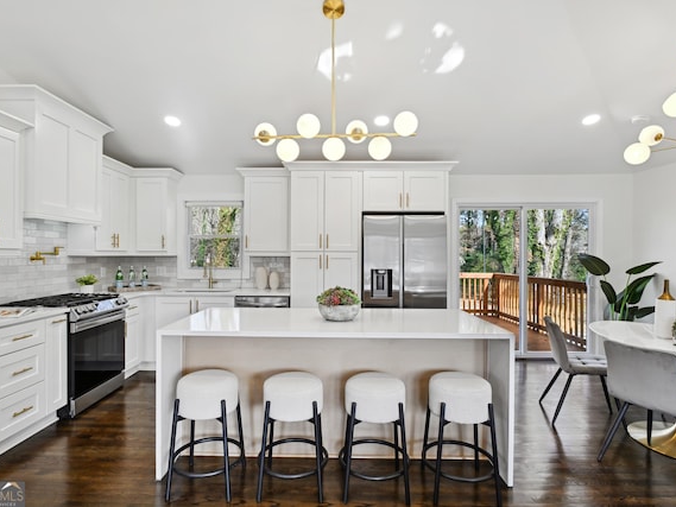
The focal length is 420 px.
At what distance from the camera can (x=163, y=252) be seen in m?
5.02

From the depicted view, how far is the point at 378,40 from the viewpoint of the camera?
11.0 feet

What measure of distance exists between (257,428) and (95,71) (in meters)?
3.27

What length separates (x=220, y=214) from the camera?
542 cm

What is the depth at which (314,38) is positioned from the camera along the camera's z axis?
10.9 feet

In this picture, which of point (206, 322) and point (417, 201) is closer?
point (206, 322)

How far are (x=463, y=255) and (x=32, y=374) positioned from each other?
457 cm

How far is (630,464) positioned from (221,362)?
8.76 feet

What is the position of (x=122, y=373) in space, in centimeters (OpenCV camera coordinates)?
(-211, 118, 409)

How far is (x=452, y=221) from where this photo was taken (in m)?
5.32

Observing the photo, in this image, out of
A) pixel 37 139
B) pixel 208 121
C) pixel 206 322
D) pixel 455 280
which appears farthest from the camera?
pixel 455 280

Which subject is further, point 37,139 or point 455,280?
point 455,280

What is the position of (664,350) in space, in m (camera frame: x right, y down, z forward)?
(1.86, 0.56, 2.45)

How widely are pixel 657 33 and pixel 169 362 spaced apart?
13.1 ft

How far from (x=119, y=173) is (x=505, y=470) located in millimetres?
4582

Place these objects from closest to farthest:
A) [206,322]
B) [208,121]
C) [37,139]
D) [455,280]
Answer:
[206,322]
[37,139]
[208,121]
[455,280]

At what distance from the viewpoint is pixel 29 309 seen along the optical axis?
305cm

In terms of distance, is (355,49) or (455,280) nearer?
(355,49)

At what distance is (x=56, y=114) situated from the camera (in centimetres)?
350

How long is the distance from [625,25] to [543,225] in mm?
2669

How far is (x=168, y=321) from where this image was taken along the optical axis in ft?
15.3

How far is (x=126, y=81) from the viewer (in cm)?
373

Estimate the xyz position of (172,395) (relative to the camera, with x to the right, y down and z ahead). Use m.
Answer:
(-1.02, 0.88, 2.58)
